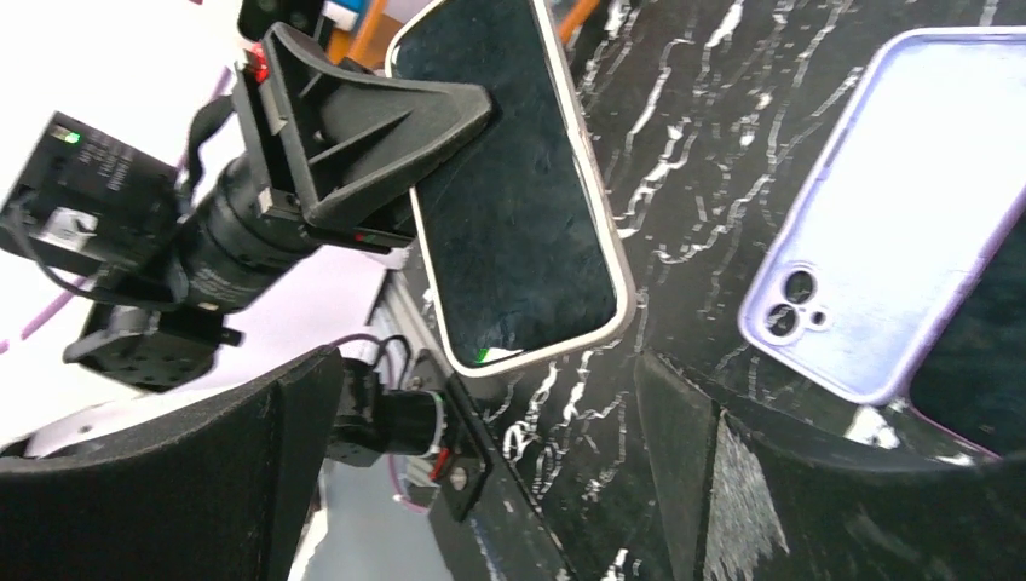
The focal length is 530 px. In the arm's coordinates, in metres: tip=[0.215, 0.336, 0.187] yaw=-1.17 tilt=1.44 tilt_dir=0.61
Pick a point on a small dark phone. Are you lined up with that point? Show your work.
Small dark phone: pixel (529, 275)
Spot straight below the gripper: (808, 420)
Offset right in the image ≈ -0.006 m
Offset up in the image ≈ 0.035 m
Image right, in the arm's axes = (cos(yaw), sin(yaw)) = (cos(-1.17), sin(-1.17)) = (0.390, -0.921)
Image up, in the arm's axes = (-sin(yaw), cos(yaw)) = (0.921, 0.390)
Move = offset right × image right + offset up × image up = -0.006 × (0.390, -0.921) + 0.035 × (0.921, 0.390) = (0.030, 0.019) m
Goal = tip + move = (0.215, 0.336) + (0.030, 0.019) = (0.245, 0.355) m
Distance to move = √(0.030² + 0.019²) = 0.036 m
Lined up (within 0.02 m)? 0.036 ≥ 0.02, so no
